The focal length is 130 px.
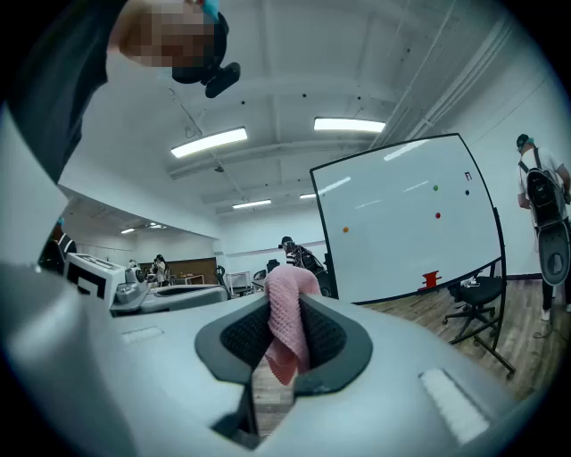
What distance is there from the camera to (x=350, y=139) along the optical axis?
8.496 ft

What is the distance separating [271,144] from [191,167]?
1964 mm

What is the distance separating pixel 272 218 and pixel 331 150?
3230 mm

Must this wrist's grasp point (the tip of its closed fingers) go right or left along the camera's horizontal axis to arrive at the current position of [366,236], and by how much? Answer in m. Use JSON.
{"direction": "right", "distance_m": 0.448}

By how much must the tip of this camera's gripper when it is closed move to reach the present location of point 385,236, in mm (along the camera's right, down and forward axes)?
(548, 4, 542)

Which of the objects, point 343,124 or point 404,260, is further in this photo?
point 343,124

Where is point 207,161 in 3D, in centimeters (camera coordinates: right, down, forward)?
(-178.6, -146.2, 257.7)

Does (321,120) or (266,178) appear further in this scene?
(266,178)

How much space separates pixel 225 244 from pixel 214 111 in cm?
447.2

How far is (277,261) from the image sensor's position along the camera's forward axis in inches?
200.58

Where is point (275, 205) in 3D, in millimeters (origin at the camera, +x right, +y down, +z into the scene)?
(-466, -786, 4994)

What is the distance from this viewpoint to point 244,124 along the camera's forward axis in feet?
7.032

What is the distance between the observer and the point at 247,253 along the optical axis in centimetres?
512.6

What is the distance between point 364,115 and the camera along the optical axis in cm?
204.2

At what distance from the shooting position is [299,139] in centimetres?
268.5

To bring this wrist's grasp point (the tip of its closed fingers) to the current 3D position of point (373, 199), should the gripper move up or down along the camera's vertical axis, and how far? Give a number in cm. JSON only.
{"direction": "up", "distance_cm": 21.0}

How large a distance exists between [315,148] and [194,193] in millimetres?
3740

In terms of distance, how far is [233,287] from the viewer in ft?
16.205

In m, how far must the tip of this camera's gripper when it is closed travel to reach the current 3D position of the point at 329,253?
0.722

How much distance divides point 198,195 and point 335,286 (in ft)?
15.491

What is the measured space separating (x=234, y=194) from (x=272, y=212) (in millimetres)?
1641

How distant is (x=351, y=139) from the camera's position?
2615 mm

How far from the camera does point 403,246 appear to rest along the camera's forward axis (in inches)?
23.55

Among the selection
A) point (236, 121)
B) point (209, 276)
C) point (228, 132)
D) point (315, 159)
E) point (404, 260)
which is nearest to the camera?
point (404, 260)

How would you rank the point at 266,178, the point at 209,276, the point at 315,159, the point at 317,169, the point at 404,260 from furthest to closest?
the point at 209,276, the point at 266,178, the point at 315,159, the point at 317,169, the point at 404,260

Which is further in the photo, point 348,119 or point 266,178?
point 266,178

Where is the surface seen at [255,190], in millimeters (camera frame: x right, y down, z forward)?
(-1054, -1189, 4288)
